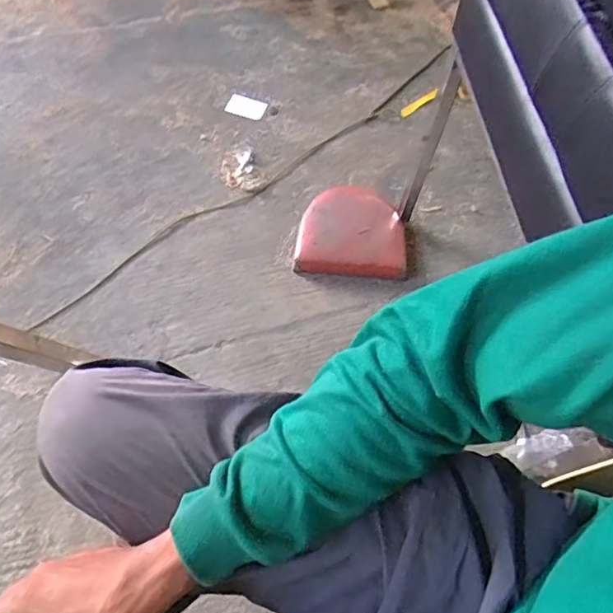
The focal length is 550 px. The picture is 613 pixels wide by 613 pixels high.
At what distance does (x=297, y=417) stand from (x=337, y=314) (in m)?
0.786

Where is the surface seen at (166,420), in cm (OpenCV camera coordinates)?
(-10.9, 8.8, 42.9)

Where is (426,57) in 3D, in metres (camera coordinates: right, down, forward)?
(0.368, -0.764, 1.654)

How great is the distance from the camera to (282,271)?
3.994 feet

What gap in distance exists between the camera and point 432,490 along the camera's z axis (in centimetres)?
40.3

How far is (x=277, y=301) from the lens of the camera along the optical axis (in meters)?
1.171

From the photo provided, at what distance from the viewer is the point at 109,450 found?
1.376ft

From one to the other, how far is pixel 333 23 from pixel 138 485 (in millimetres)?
1622

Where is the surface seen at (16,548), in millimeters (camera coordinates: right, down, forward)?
(-497, 413, 960)

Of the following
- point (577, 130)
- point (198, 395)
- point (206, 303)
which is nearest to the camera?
point (198, 395)

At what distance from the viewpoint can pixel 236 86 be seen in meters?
1.520

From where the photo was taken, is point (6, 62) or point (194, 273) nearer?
point (194, 273)

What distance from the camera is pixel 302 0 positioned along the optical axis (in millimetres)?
1731

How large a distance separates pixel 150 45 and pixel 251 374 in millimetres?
1097

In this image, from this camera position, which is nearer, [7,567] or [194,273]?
[7,567]

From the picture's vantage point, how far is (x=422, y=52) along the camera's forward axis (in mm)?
1665

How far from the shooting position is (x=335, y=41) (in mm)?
1623

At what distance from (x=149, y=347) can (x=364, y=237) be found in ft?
1.674

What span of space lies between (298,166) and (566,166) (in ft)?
2.954

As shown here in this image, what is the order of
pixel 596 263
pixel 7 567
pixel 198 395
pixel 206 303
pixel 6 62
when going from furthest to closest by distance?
pixel 6 62
pixel 206 303
pixel 7 567
pixel 198 395
pixel 596 263

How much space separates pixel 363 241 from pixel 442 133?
455 millimetres

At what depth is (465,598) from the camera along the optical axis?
1.288 feet

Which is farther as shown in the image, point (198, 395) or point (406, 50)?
point (406, 50)
